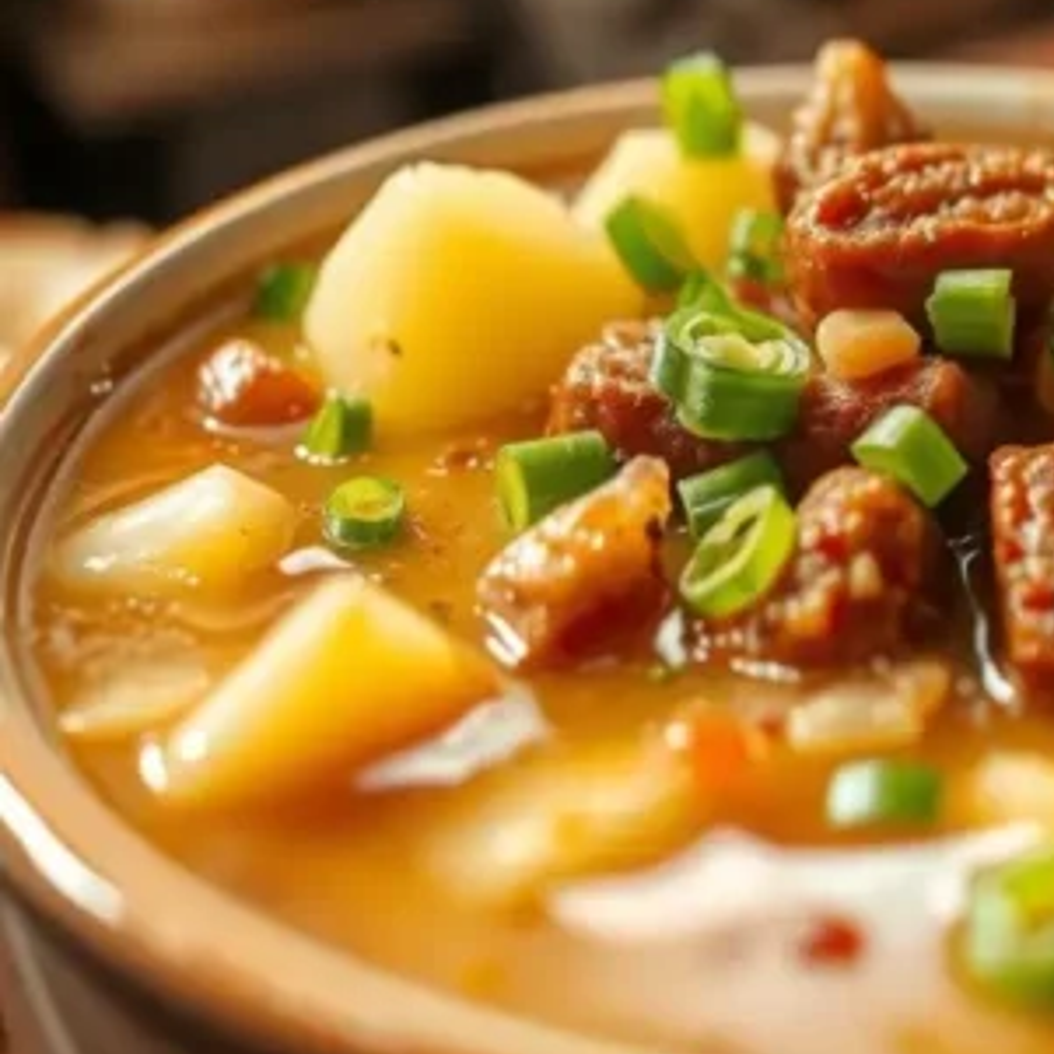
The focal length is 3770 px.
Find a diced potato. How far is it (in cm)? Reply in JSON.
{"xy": [320, 702], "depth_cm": 27.2}
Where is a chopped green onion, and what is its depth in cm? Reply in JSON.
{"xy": [1045, 933], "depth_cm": 25.3}
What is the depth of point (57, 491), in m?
0.31
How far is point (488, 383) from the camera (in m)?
0.32
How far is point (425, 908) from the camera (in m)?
0.26
